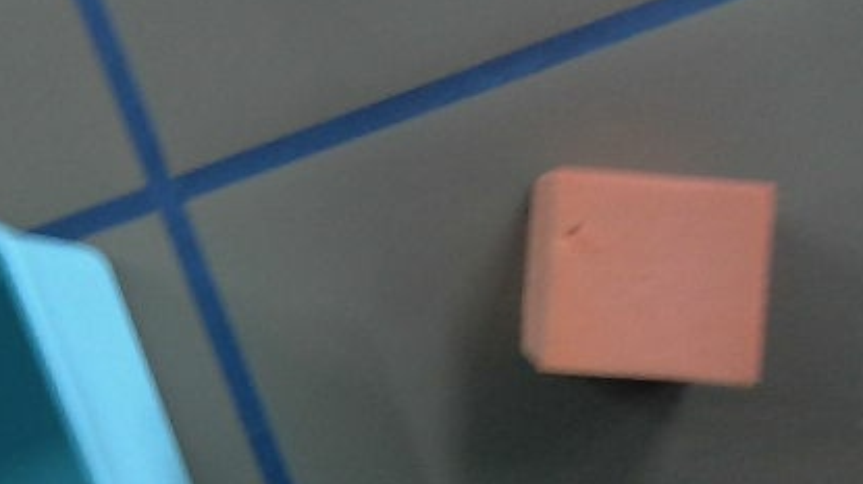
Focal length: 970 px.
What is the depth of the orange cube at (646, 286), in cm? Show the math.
Physical size: about 6.0 cm
Endpoints: (639, 377), (655, 174)
Size in the image = sqrt((655 - 639)^2 + (377 - 174)^2) = 204 px
Distance = focal length * physical size / size in the image = 970 * 6.0 / 204 = 28.5 cm
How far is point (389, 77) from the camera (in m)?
0.343
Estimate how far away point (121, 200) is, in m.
0.353
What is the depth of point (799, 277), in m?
0.340
